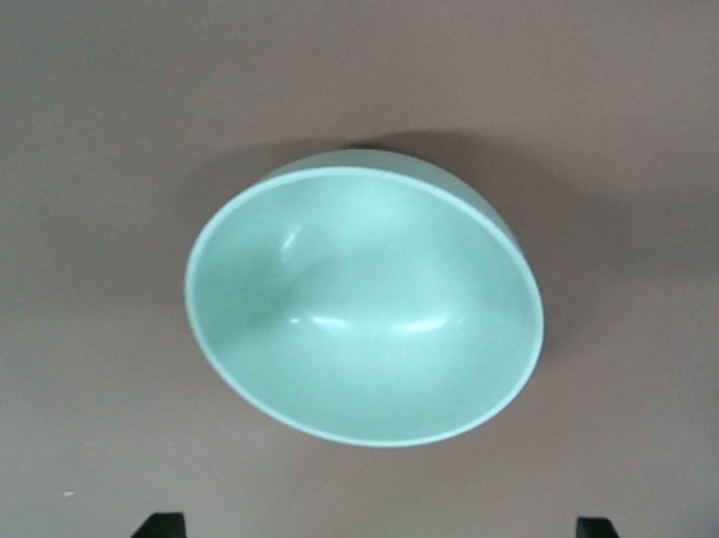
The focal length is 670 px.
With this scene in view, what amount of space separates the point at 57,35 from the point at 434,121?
0.146 m

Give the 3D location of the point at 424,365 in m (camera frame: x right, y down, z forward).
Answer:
(0.029, 0.043, 0.295)

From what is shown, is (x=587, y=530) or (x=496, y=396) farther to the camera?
(x=496, y=396)

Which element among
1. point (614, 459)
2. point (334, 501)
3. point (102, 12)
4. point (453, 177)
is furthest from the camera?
point (334, 501)

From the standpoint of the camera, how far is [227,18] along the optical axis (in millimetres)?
250

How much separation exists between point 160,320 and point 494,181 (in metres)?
0.183

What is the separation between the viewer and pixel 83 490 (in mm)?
448

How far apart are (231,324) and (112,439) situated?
0.177 m

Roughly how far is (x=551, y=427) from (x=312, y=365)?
136mm

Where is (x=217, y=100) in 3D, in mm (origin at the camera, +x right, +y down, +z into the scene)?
(-55, -66, 269)

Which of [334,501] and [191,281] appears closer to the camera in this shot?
[191,281]

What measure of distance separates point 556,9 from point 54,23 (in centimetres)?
18.5

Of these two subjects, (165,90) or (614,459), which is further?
(614,459)

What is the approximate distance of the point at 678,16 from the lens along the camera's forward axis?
21.9cm

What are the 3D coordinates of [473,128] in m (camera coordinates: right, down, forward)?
(0.045, -0.055, 0.257)

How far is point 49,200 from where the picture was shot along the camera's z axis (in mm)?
312

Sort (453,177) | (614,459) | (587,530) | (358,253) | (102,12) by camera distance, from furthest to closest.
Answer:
(614,459) > (358,253) > (102,12) > (453,177) > (587,530)

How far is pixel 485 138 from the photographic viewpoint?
0.847ft

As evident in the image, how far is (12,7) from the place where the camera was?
262 millimetres

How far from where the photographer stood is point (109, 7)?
10.06 inches

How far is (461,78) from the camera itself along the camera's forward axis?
0.246 metres

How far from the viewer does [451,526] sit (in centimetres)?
41.0

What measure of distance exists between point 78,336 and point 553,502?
28.1 centimetres
